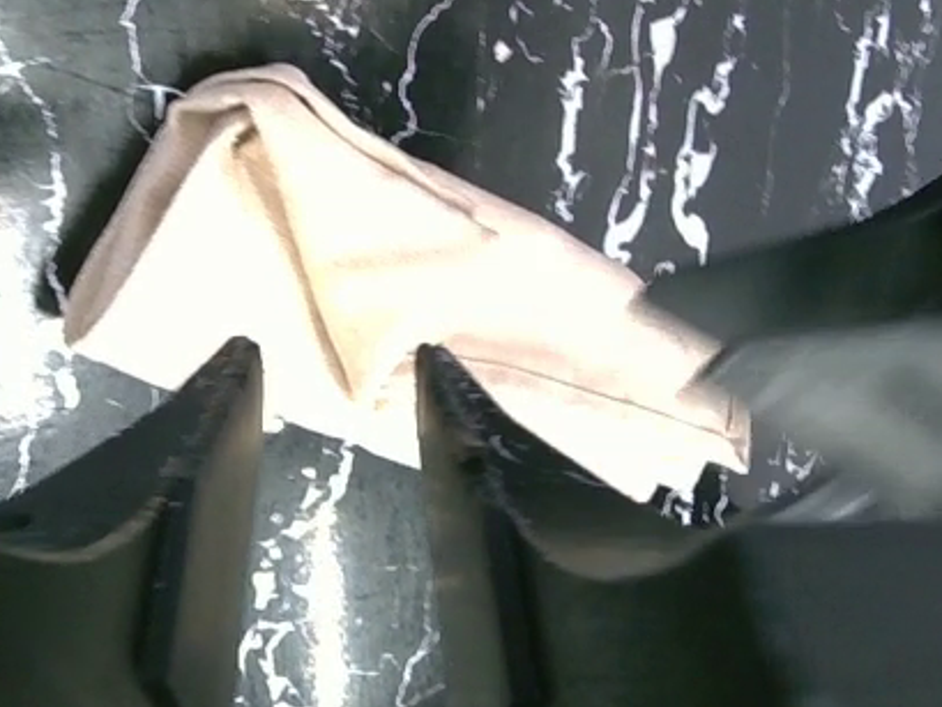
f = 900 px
the large plain beige woven napkin @ (x=272, y=224) left/right of gripper = left
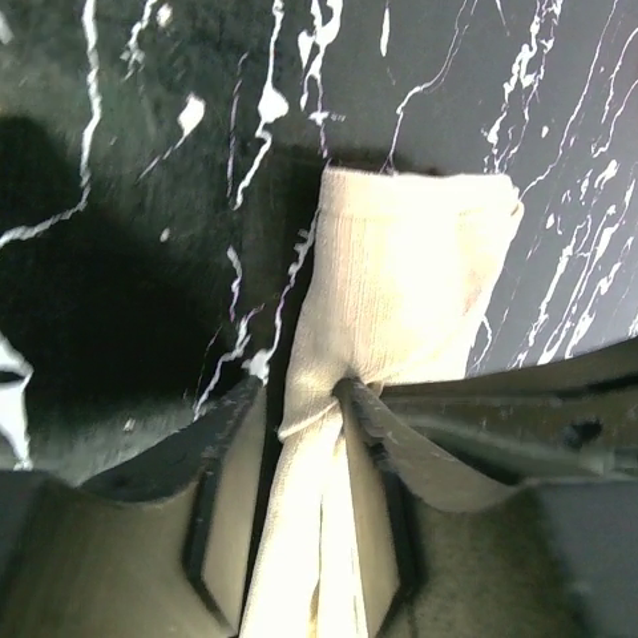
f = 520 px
the large plain beige woven napkin @ (x=410, y=246) left/right of gripper = right
